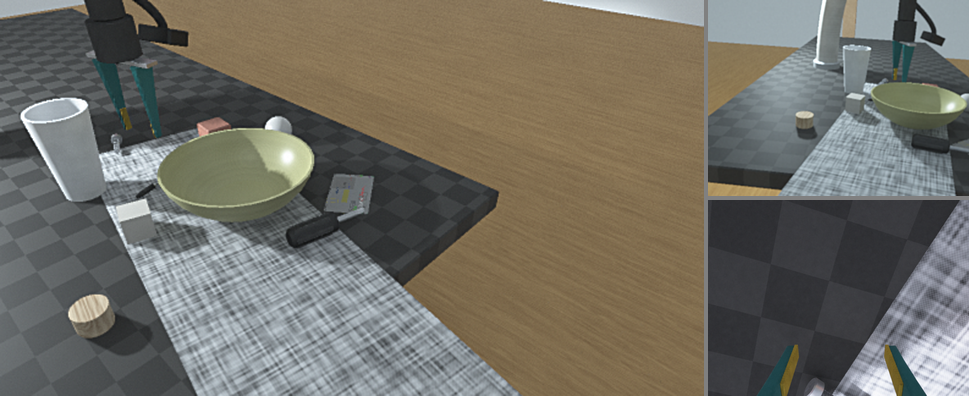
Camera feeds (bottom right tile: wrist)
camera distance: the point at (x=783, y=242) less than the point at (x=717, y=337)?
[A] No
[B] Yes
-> B
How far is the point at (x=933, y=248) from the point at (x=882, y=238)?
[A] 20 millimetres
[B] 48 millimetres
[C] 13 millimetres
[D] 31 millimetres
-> D
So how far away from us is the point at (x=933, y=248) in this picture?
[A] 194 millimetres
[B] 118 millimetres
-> B
